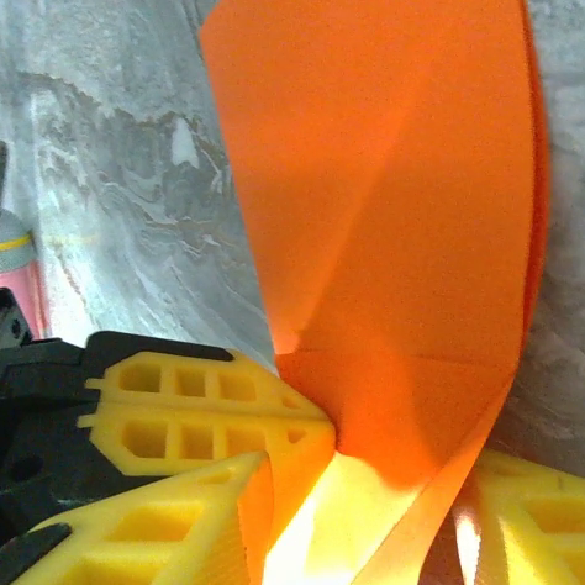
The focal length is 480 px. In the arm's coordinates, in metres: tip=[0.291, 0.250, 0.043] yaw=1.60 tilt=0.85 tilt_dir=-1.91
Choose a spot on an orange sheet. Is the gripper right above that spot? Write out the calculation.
Orange sheet: at (381, 115)
Spot straight below the gripper: (439, 430)
Gap right in the picture ≈ -0.016 m
Gap up in the picture ≈ 0.070 m
Picture right, in the arm's axes = (cos(yaw), sin(yaw)) = (cos(1.60), sin(1.60)) = (-0.029, 1.000)
Picture up, in the arm's axes = (-sin(yaw), cos(yaw)) = (-1.000, -0.029)
Move = gap right × picture right + gap up × picture up = -0.016 × (-0.029, 1.000) + 0.070 × (-1.000, -0.029) = (-0.070, -0.018) m
New position = tip + move = (0.291, 0.250) + (-0.070, -0.018) = (0.221, 0.232) m
Length of the move = √((-0.070)² + (-0.018)²) = 0.072 m
Lined up (within 0.02 m)? 0.072 ≥ 0.02, so no
